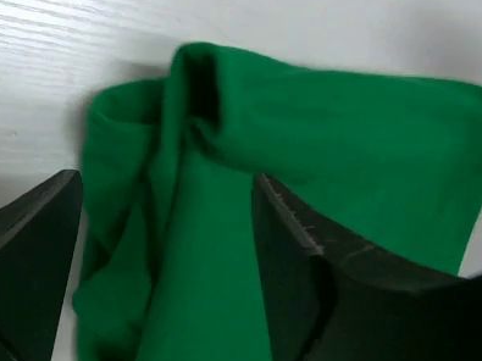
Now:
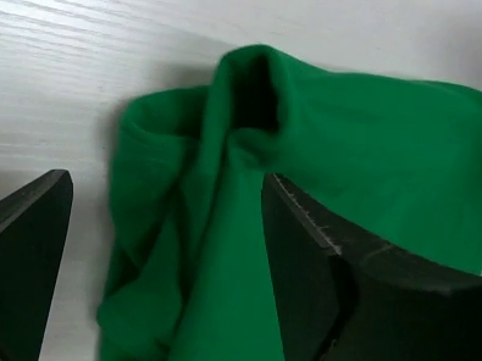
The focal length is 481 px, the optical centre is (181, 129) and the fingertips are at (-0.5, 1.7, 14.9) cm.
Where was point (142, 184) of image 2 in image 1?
[111, 172]
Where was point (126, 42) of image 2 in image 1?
[92, 35]
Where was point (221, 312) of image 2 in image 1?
[193, 295]
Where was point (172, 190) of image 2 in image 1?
[140, 177]
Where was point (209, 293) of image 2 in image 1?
[180, 276]
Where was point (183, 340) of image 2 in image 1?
[154, 323]
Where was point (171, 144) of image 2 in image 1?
[137, 132]
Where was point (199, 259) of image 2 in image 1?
[166, 242]
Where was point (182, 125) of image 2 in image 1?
[147, 114]
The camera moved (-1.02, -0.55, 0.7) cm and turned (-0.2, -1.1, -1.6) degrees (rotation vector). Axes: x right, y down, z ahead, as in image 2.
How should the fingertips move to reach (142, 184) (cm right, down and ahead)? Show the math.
In image 1: (111, 172)
Lens distortion: small
With the camera's turn undone = (111, 172) rotated by (0.2, 1.1, 1.6) degrees = (119, 168)
Parallax in x = 119 - 142 = -23 px
Pixels from centre = 119 - 181 = -62 px
Depth = (focal length · move right - pixels from centre · move ahead) / parallax = (481 · (-1.02) - (-62) · 0.7) / (-23) = (-490.62 - (-43.4)) / (-23) = -447.22 / (-23) = 19.4 cm
Right of the camera = (x - centre x) · depth / focal length = (142 - 181) · 19.4 / 481 = -1.6 cm
Down from the camera = (y - centre y) · depth / focal length = (184 - 129) · 19.4 / 481 = 2.2 cm
Offset = (right, down, depth) - fingertips = (-1.6, 2.2, 19.4) - (-0.5, 1.7, 14.9) = (-1.1, 0.5, 4.5) cm
Between the fingers? no
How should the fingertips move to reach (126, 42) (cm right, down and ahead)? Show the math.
In image 1: (92, 35)
Lens distortion: small
With the camera's turn undone = (92, 35) rotated by (0.2, 1.1, 1.6) degrees = (104, 31)
Parallax in x = 104 - 126 = -22 px
Pixels from centre = 104 - 181 = -77 px
Depth = (focal length · move right - pixels from centre · move ahead) / parallax = (481 · (-1.02) - (-77) · 0.7) / (-22) = (-490.62 - (-53.9)) / (-22) = -436.72 / (-22) = 19.9 cm
Right of the camera = (x - centre x) · depth / focal length = (126 - 181) · 19.9 / 481 = -2.3 cm
Down from the camera = (y - centre y) · depth / focal length = (42 - 129) · 19.9 / 481 = -3.6 cm
Offset = (right, down, depth) - fingertips = (-2.3, -3.6, 19.9) - (-0.5, 1.7, 14.9) = (-1.8, -5.3, 5.0) cm
Between the fingers? no
